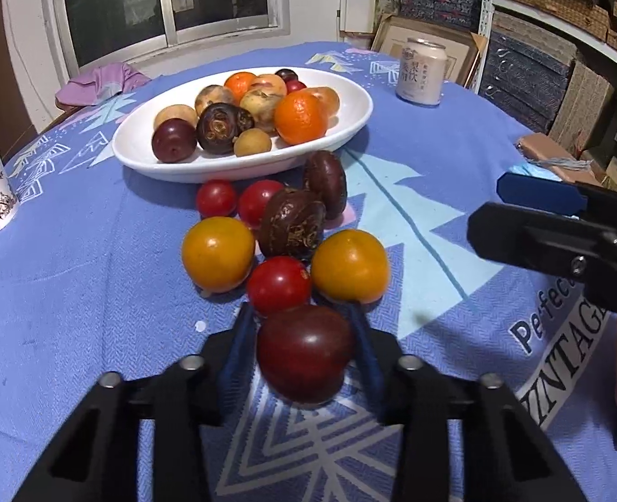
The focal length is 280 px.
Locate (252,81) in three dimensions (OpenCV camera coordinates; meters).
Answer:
(-0.056, -0.173, 0.244)

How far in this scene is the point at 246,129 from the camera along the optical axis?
20.9 centimetres

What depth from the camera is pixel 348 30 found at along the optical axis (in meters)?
1.18

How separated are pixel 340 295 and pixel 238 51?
1429mm

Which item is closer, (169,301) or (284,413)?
(284,413)

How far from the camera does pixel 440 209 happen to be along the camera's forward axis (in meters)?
0.19

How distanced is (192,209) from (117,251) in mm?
64

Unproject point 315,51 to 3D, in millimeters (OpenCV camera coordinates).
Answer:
(19, -430, 493)

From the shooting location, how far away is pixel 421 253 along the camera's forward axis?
0.536 feet

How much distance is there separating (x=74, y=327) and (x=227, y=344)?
0.406 ft

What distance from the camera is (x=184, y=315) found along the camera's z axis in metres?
0.14

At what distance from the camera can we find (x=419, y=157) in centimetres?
23.3

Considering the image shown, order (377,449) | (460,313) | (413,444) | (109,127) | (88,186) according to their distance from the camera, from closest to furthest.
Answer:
1. (413,444)
2. (377,449)
3. (460,313)
4. (88,186)
5. (109,127)

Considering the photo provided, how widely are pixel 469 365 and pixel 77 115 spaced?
2.224 ft

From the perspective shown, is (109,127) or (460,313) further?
(109,127)

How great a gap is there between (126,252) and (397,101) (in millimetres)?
359

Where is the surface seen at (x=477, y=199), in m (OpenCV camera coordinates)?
(0.138, -0.040, 0.195)

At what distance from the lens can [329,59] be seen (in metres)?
0.43

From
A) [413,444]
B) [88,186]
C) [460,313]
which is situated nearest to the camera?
[413,444]

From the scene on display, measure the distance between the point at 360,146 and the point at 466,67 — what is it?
1.10 metres

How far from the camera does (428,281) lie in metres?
0.15

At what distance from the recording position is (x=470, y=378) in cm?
11.1

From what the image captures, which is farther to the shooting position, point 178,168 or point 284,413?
point 178,168
